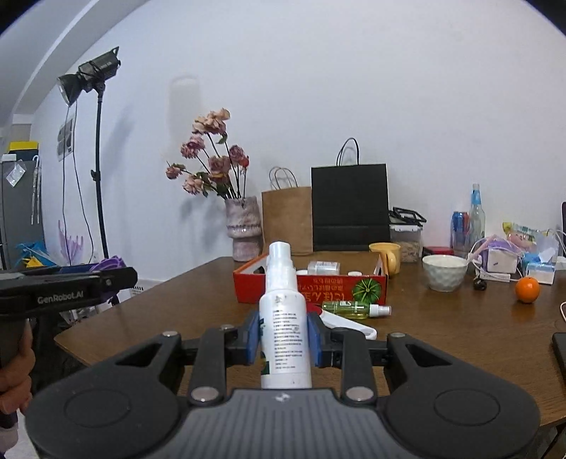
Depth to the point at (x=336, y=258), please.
around 733 mm
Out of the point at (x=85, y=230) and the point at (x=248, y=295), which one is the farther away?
the point at (x=85, y=230)
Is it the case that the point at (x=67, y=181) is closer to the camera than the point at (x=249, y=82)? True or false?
false
